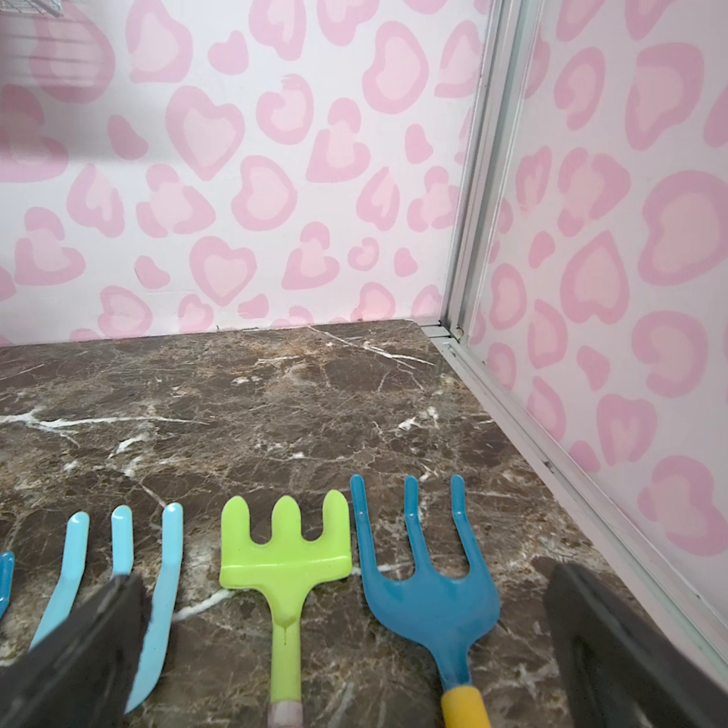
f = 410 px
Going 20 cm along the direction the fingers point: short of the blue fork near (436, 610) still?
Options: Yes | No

No

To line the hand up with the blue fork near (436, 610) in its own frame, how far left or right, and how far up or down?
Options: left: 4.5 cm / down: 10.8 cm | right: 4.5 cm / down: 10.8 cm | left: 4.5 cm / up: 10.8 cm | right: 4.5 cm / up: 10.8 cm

right: 4.5 cm / down: 10.8 cm

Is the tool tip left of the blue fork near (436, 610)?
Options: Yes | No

Yes

